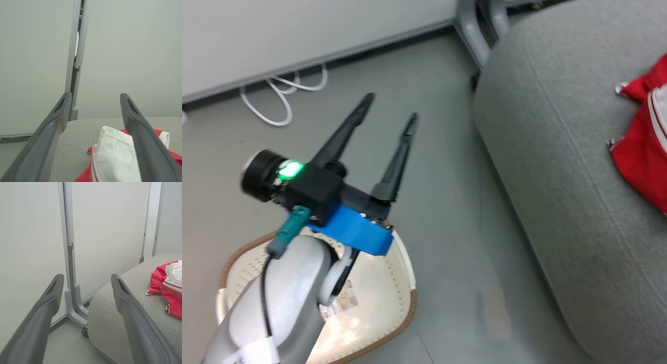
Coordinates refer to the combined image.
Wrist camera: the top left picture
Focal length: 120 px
I'm checking: the clothing at pixel (112, 151) further than 50 centimeters from the camera?
Nope.
Which is at less depth: point (168, 74) or point (52, 147)? Reply in plain English.
Measured from the camera, the closer of point (168, 74) and point (52, 147) is point (52, 147).
depth from camera for point (107, 6)
Answer in centimeters. Reply in plain English.
The z-distance from the camera to point (107, 6) is 58.8 centimeters.
Looking at this photo, what's the depth of point (44, 156)? Answer in centimeters. Reply in plain English.
In camera coordinates, point (44, 156) has a depth of 6.2 centimeters.
